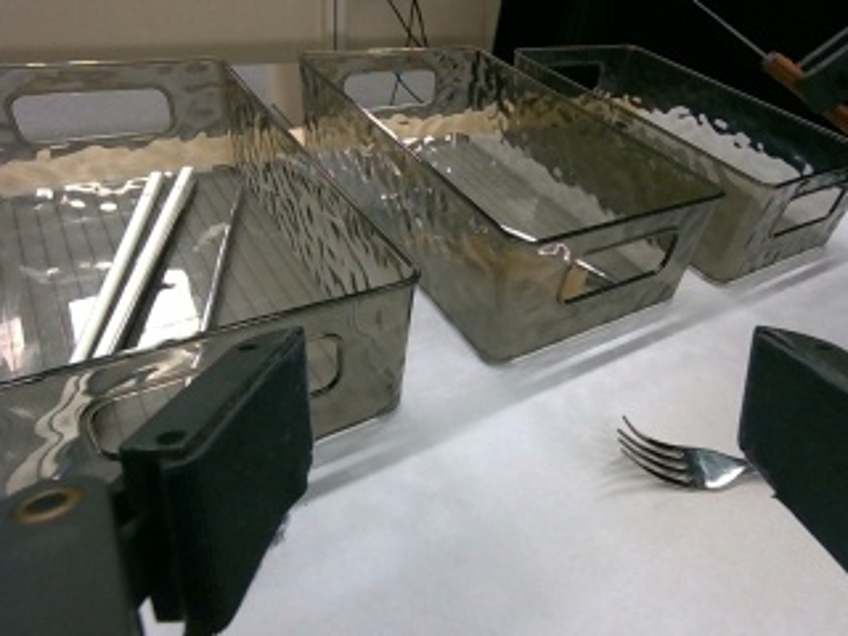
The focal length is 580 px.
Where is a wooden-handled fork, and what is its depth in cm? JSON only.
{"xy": [679, 465], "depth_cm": 26.4}
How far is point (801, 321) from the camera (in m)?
0.37
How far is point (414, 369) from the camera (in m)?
0.29
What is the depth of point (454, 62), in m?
0.47
